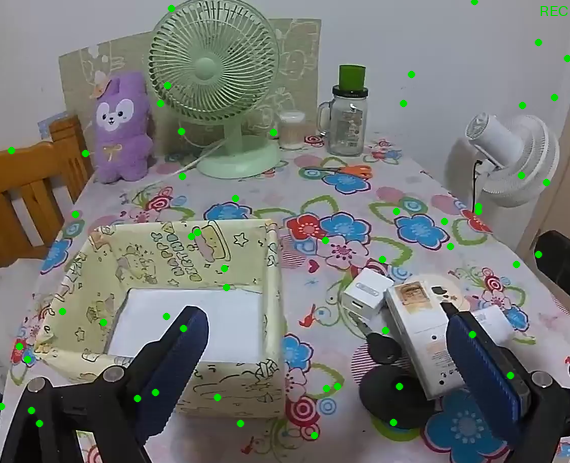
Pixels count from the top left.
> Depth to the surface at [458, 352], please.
Approximately 0.094m
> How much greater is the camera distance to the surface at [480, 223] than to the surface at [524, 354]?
Approximately 0.190m
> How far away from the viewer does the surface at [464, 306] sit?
Approximately 0.292m
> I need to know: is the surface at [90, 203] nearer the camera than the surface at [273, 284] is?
No
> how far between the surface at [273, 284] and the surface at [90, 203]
Approximately 0.485m
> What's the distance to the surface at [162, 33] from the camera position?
Approximately 0.377m
